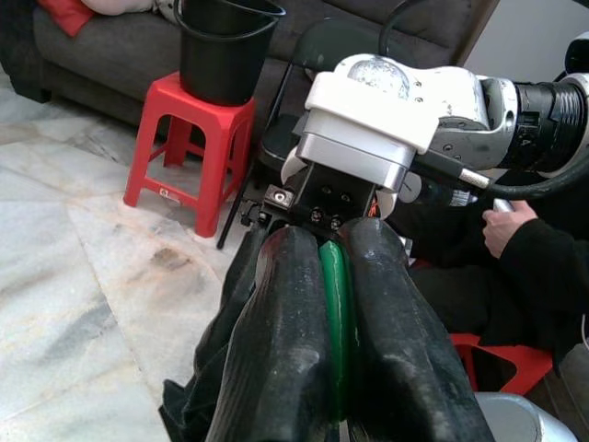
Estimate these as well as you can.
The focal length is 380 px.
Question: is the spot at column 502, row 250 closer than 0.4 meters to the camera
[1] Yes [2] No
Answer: 2

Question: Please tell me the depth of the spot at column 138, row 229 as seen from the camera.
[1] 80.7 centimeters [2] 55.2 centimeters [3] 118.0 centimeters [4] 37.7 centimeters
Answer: 3

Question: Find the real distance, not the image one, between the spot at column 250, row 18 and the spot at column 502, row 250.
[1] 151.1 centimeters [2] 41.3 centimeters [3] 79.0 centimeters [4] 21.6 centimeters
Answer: 3

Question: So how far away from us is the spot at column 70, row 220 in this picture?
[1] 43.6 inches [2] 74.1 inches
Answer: 1

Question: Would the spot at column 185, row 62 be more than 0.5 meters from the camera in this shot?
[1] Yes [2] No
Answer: 1

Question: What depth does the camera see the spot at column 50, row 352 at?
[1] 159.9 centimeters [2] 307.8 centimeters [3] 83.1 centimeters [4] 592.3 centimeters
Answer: 3

